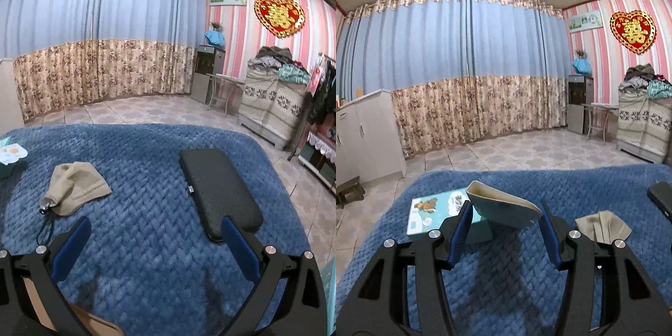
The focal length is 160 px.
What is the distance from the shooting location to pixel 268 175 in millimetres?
262

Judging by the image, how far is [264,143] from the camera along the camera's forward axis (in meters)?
1.612

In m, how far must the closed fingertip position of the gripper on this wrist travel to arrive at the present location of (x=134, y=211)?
0.066

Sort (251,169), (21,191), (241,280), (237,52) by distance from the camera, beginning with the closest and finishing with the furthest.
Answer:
(241,280), (21,191), (251,169), (237,52)

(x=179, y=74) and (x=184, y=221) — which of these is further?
(x=179, y=74)

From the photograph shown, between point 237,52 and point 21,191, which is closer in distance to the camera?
point 21,191

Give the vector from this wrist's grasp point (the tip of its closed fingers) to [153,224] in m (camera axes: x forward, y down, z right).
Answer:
(0.046, 0.027, -0.007)

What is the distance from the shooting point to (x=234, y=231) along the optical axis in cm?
8.8

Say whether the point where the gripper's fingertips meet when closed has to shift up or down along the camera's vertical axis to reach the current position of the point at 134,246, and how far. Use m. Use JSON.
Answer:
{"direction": "down", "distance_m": 0.045}

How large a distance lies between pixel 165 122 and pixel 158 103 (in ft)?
2.139

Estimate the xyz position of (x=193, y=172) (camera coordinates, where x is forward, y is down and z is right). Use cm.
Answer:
(22.8, 0.7, 3.8)

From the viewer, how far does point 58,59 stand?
1307 mm

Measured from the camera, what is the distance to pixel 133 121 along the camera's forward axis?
162.3cm

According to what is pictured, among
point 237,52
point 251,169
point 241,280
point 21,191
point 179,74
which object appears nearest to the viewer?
point 241,280

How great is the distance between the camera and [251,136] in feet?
5.650

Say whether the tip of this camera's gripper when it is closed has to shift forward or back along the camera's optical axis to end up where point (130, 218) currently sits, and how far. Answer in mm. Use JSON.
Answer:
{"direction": "forward", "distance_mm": 48}

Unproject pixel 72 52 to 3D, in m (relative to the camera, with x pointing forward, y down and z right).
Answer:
(1.355, -1.515, -1.195)

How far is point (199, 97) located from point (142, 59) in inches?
45.34

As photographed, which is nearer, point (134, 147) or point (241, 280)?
point (241, 280)

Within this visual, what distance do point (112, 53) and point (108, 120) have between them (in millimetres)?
1112

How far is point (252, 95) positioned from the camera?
5.337 feet

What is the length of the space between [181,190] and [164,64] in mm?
2652

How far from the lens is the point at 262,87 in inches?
57.94

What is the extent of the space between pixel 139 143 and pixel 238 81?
2207mm

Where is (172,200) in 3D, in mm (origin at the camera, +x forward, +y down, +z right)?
(202, 42, 6)

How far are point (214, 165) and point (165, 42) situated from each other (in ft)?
8.688

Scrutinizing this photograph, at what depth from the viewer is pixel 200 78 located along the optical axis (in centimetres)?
237.0
